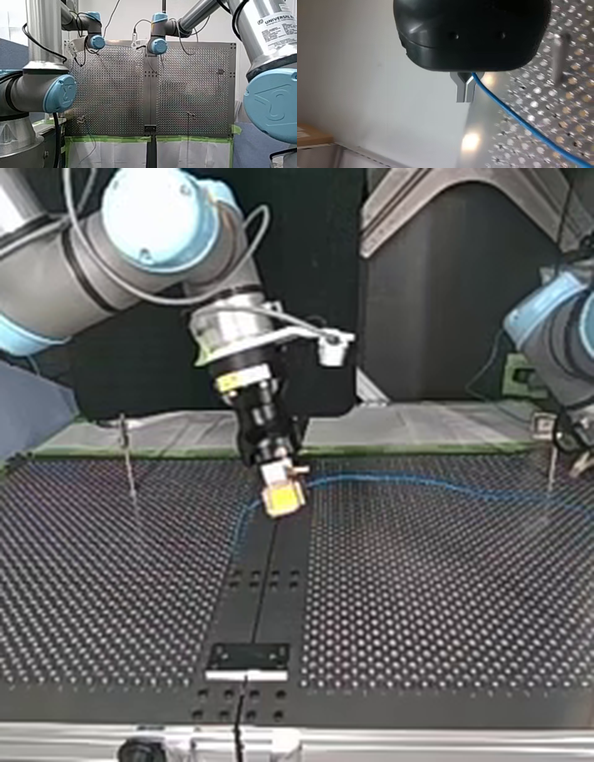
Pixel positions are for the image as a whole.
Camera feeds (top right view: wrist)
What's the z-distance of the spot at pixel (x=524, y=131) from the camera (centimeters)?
approximately 29.7 centimeters
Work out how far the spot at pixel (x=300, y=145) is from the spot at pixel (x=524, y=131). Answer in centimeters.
approximately 127.9 centimeters
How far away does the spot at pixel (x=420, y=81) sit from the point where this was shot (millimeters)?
approximately 1202 millimeters
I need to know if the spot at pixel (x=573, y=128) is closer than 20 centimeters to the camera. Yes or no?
no
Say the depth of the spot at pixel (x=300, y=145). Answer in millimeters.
approximately 1162 millimeters
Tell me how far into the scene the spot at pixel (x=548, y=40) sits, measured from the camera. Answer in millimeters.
approximately 301 millimeters
